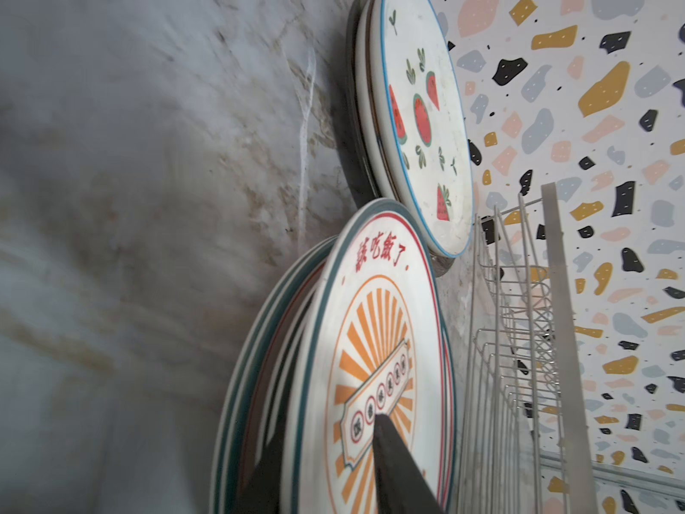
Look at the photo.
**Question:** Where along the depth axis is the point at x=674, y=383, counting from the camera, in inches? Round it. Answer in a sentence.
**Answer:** The point at x=674, y=383 has a depth from the camera of 22 in.

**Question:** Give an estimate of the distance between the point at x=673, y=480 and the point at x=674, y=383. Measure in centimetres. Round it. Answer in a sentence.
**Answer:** The real-world distance between the point at x=673, y=480 and the point at x=674, y=383 is approximately 29 cm.

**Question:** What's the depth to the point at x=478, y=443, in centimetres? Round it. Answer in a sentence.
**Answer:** The camera sees the point at x=478, y=443 at a depth of 38 cm.

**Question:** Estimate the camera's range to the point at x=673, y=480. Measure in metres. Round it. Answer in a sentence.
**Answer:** Looking through the camera, the point at x=673, y=480 is about 0.66 m away.

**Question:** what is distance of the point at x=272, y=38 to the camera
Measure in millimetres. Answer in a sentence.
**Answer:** The point at x=272, y=38 appears at a camera distance of 166 mm.

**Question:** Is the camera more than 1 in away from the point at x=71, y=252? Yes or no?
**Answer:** yes

